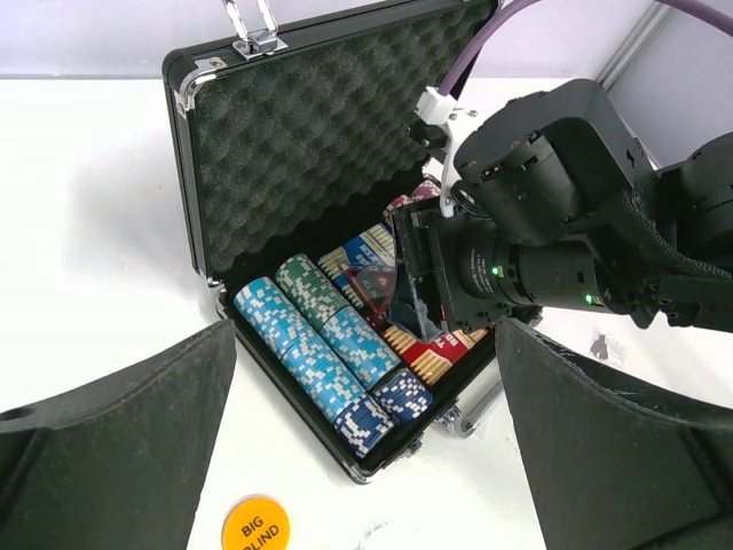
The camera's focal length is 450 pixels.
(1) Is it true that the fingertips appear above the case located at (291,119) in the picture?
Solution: no
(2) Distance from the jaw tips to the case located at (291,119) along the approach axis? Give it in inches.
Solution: 8.2 inches
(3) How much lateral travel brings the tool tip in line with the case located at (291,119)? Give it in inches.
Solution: 2.1 inches left
